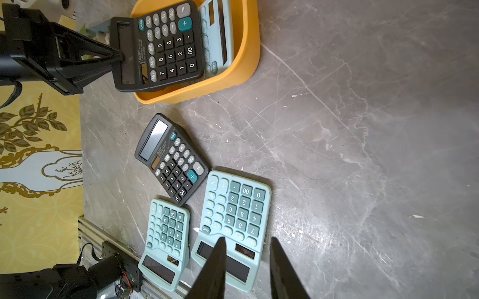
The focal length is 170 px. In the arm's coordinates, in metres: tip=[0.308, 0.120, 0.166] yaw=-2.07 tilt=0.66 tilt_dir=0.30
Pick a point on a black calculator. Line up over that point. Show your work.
Black calculator: pixel (157, 39)
Going straight down, the gripper lands at: (301, 185)
Offset right in the picture ~ -0.219 m
Offset up in the picture ~ 0.216 m
Picture right, in the arm's axes = (cos(yaw), sin(yaw)) = (cos(-2.07), sin(-2.07)) = (-0.479, -0.878)
Picture up, in the arm's axes = (-sin(yaw), cos(yaw)) = (0.878, -0.479)
Move = offset right * picture right + offset up * picture up = -0.219 * (-0.479, -0.878) + 0.216 * (0.878, -0.479) = (0.295, 0.089) m
Target = tip + move = (0.308, 0.120) + (0.295, 0.089) = (0.603, 0.209) m
Distance to move = sqrt(0.295**2 + 0.089**2) = 0.308 m
Lined up already (within 0.02 m)? 0.308 >= 0.02, so no
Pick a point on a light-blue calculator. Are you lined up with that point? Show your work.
Light-blue calculator: pixel (235, 212)
Going straight down, the gripper lands at: (301, 185)
Offset right in the picture ~ -0.098 m
Offset up in the picture ~ -0.048 m
Picture right, in the arm's axes = (cos(yaw), sin(yaw)) = (cos(-2.07), sin(-2.07)) = (-0.479, -0.878)
Picture up, in the arm's axes = (-sin(yaw), cos(yaw)) = (0.878, -0.479)
Move = offset right * picture right + offset up * picture up = -0.098 * (-0.479, -0.878) + (-0.048) * (0.878, -0.479) = (0.005, 0.109) m
Target = tip + move = (0.308, 0.120) + (0.005, 0.109) = (0.313, 0.229) m
Distance to move = sqrt(0.005**2 + 0.109**2) = 0.109 m
Lined up (within 0.02 m)? 0.109 >= 0.02, so no
